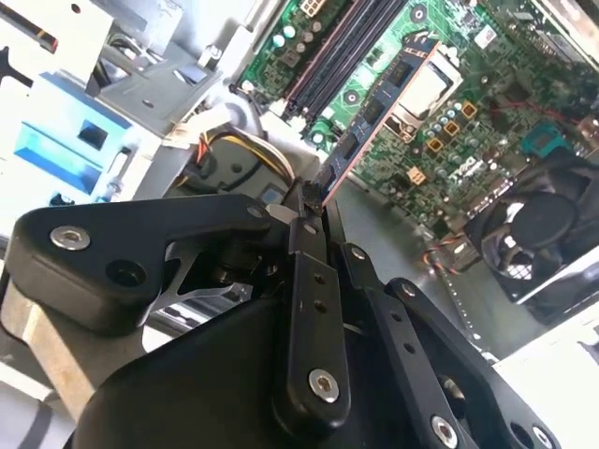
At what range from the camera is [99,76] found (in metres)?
0.21

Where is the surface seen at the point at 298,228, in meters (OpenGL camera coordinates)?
(0.000, -0.002, -0.123)

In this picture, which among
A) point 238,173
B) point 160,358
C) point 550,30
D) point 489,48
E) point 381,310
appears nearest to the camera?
point 160,358

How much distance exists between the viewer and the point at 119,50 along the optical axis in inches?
9.90

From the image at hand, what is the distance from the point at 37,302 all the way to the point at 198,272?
0.139 ft

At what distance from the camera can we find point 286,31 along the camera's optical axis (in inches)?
10.66

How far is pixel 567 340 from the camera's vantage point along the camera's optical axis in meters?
0.23

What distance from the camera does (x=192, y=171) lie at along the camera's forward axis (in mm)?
273

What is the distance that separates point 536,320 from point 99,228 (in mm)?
261

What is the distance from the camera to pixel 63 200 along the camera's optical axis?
186 mm

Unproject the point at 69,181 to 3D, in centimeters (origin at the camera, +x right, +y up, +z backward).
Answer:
(-11.0, 2.0, -17.6)

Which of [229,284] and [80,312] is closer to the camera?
[80,312]

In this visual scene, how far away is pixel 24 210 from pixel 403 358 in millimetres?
196

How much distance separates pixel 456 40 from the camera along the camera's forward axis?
280 mm

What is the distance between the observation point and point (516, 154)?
326 mm

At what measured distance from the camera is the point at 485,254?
276mm

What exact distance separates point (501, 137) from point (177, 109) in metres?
0.27

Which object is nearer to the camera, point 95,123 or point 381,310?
point 381,310

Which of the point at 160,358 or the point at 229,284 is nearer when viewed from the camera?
the point at 160,358

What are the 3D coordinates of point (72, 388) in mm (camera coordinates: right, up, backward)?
(-38, -28, -61)

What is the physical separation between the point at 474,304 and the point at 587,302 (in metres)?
0.08

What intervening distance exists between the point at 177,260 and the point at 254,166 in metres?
0.26

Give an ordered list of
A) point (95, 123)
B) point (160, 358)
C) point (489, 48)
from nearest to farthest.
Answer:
point (160, 358) → point (95, 123) → point (489, 48)
